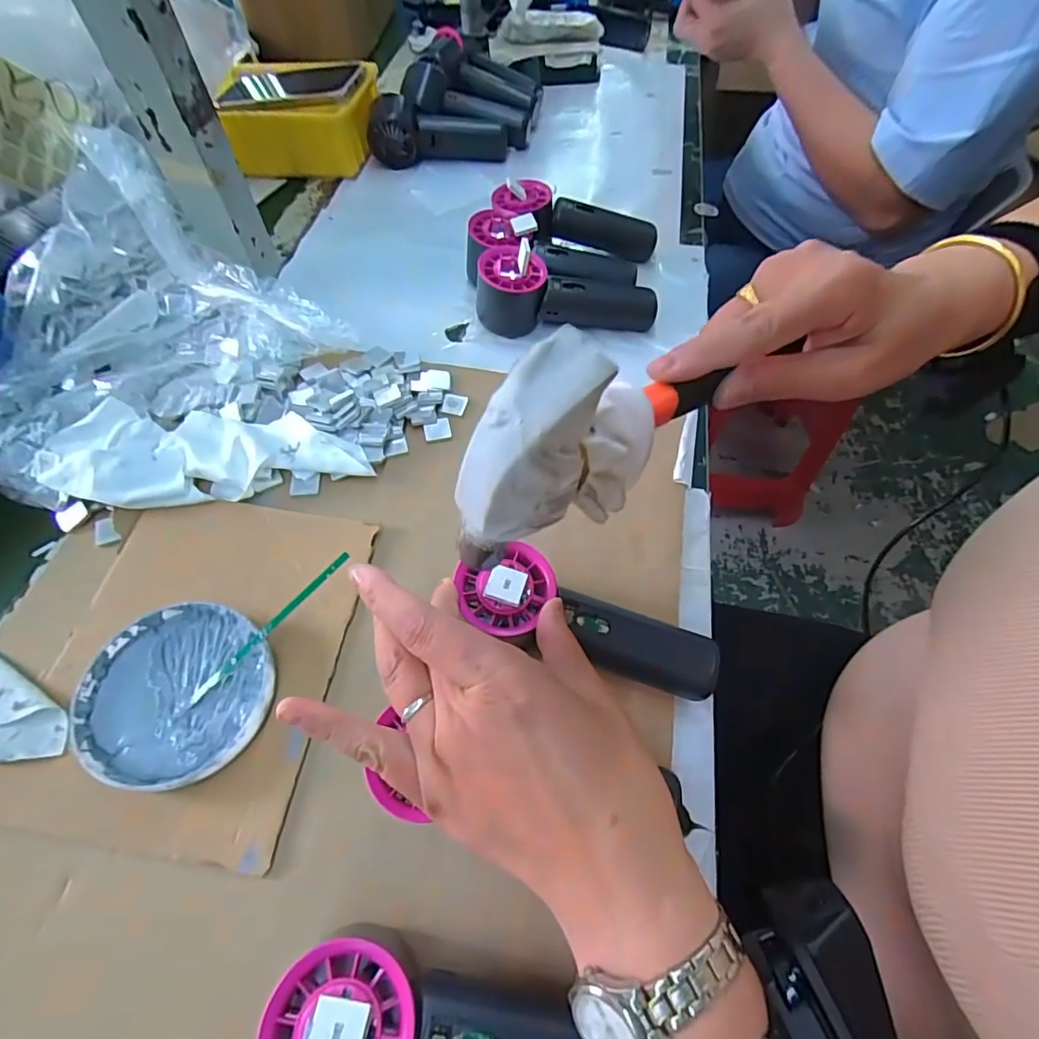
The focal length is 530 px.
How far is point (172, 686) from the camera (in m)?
0.29
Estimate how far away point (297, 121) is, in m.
0.57
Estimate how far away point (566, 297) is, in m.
0.43
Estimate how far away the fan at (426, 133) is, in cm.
61.3
